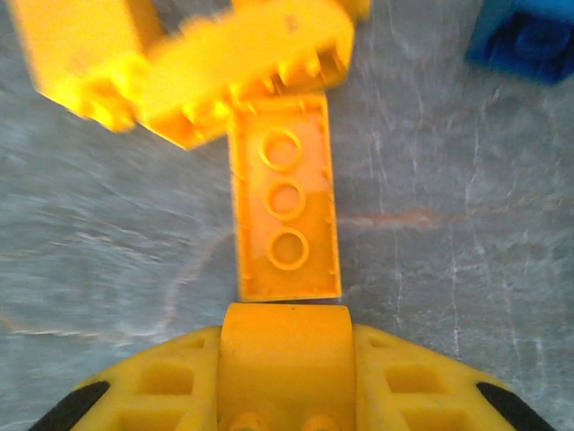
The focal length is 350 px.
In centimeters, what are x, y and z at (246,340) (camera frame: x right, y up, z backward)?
(-1.0, -2.9, -7.9)

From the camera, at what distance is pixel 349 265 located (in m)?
0.12

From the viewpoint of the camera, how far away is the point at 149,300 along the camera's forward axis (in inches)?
5.00

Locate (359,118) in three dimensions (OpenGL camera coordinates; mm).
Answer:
(24, 33, -123)

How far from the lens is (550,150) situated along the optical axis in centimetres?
11.7

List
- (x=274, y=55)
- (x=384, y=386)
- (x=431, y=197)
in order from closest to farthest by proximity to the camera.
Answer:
(x=384, y=386) < (x=274, y=55) < (x=431, y=197)

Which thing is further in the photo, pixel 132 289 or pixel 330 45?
pixel 132 289

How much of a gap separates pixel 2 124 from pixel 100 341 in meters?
0.09

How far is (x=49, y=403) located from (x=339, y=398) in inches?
4.62

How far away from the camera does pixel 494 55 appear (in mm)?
114

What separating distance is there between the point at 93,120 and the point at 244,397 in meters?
0.11

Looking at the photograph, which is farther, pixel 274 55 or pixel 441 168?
pixel 441 168

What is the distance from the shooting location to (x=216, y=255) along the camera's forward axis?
12.5 centimetres

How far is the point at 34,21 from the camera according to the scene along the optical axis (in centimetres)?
10.0

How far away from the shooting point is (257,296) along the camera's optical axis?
11.1cm

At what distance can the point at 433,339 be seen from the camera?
0.388ft

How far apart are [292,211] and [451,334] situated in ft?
0.22
